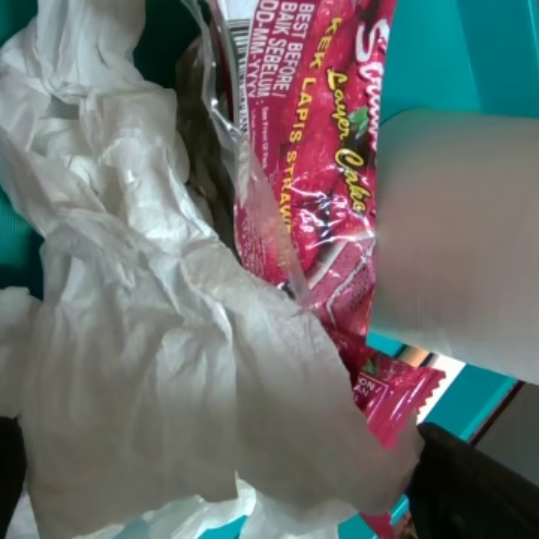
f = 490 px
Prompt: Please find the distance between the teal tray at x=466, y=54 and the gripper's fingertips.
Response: 14.6 centimeters

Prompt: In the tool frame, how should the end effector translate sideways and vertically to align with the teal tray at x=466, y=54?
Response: 8.2 centimeters to the right, 6.6 centimeters up

